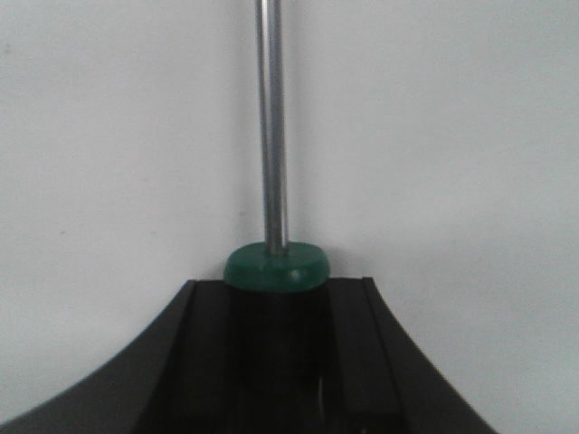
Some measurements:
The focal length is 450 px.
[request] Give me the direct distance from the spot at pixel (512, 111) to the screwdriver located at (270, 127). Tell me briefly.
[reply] roughly 68 millimeters
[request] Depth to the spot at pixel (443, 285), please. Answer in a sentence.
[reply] Its depth is about 132 millimeters.
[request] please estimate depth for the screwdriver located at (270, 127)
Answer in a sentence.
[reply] It's 108 millimeters away.
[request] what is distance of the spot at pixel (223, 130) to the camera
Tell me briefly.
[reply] Depth: 121 millimeters.
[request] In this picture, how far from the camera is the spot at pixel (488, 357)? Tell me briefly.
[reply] 134 millimeters.
